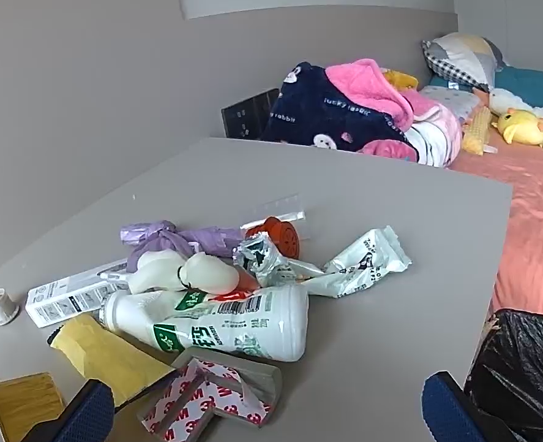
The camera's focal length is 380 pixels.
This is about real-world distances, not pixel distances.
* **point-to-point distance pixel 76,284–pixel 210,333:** 6.2 in
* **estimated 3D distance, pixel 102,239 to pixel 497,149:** 51.0 in
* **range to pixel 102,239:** 15.8 in
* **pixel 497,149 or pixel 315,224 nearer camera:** pixel 315,224
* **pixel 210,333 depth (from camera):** 8.1 in
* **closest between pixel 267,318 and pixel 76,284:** pixel 267,318
